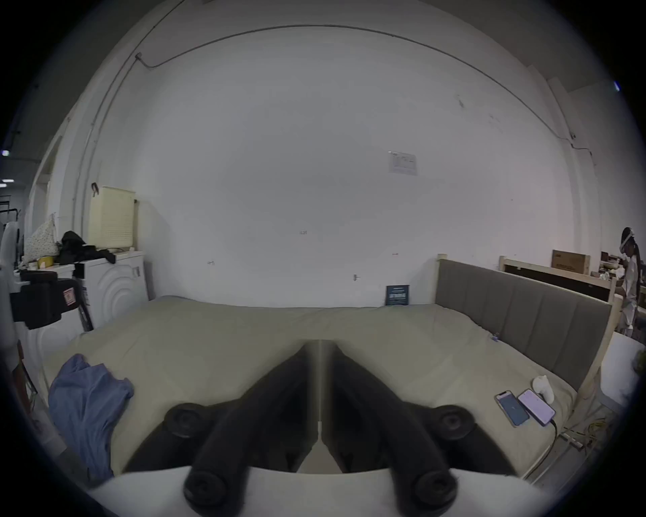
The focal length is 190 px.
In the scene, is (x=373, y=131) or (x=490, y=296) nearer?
(x=490, y=296)

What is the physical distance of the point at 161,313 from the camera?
82.9 centimetres

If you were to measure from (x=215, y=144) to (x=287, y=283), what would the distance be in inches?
42.99

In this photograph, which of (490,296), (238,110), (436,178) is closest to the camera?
(490,296)

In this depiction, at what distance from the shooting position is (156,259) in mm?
1079

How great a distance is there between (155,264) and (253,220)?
0.873m

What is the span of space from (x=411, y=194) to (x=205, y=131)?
1.568 m

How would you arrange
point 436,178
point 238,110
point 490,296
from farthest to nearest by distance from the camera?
point 436,178 → point 238,110 → point 490,296

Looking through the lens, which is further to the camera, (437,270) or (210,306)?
(437,270)

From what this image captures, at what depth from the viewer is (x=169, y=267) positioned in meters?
1.098

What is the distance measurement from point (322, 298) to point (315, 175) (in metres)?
0.794

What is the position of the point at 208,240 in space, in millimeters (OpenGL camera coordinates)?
(-755, 119, -1113)

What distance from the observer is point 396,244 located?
49.25 inches

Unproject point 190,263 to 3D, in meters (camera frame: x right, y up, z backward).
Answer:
(-0.910, -0.028, -1.113)

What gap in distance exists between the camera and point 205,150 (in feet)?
3.397

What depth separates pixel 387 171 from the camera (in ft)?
3.907

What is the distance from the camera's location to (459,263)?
2.937ft

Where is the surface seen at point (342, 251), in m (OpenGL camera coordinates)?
(0.125, 0.047, -1.217)

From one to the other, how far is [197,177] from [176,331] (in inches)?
38.92

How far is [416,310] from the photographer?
41.10 inches

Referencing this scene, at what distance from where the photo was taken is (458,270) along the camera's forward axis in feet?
2.840

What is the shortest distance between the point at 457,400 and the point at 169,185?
74.67 inches
